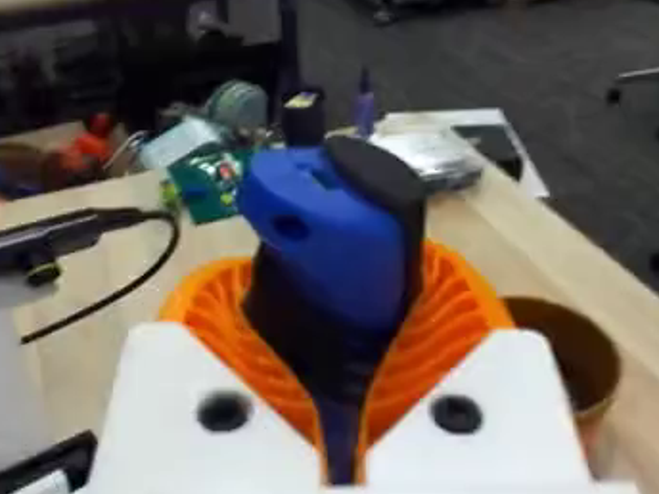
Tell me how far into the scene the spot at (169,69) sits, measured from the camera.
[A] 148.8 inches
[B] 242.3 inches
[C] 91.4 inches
[C] 91.4 inches
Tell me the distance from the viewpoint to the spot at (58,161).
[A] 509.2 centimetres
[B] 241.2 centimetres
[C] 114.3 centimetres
[C] 114.3 centimetres
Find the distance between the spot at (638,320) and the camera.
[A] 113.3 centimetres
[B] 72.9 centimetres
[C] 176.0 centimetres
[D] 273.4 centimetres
[B] 72.9 centimetres
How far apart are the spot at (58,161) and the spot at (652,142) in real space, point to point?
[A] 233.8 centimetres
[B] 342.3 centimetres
[A] 233.8 centimetres
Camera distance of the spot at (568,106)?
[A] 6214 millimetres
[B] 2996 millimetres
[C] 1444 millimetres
[B] 2996 millimetres
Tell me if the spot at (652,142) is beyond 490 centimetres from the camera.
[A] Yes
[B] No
[B] No
